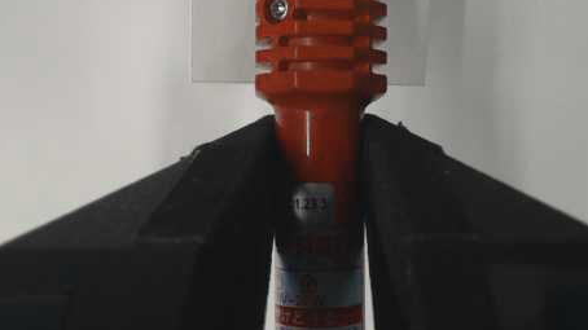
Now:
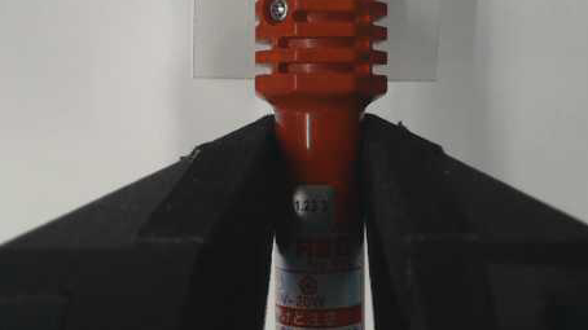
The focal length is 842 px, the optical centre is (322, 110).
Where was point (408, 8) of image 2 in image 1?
[399, 11]
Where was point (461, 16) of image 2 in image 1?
[450, 20]
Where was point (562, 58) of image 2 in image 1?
[548, 61]
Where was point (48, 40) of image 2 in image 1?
[50, 43]
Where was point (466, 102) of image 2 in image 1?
[456, 104]
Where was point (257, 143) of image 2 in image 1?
on the gripper
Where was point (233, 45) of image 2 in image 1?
[230, 47]
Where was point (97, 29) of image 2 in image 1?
[98, 32]
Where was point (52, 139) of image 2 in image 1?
[53, 140]
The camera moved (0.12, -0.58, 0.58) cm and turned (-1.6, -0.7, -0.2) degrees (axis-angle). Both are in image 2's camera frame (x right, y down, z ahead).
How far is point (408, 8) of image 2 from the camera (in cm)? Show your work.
Match in image 1: (399, 11)
Lens distortion: small
Without the rotation = (399, 11) rotated by (1.6, 0.7, 0.2) degrees = (410, -13)
Disparity in y = -13 - 8 = -21 px
Pixels from centre = -13 - 110 = -123 px
Depth = (focal length × move down - pixels from centre × move ahead) / disparity = (842 × (-0.58) - (-123) × 0.58) / (-21) = (-488.36 - (-71.34)) / (-21) = -417.02 / (-21) = 19.9 cm
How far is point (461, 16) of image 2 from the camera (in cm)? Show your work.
Match in image 1: (450, 20)
Lens distortion: small
Without the rotation = (450, 20) rotated by (1.6, 0.7, 0.2) degrees = (461, -4)
Disparity in y = -4 - 16 = -20 px
Pixels from centre = -4 - 110 = -114 px
Depth = (focal length × move down - pixels from centre × move ahead) / disparity = (842 × (-0.58) - (-114) × 0.58) / (-20) = (-488.36 - (-66.12)) / (-20) = -422.24 / (-20) = 21.1 cm
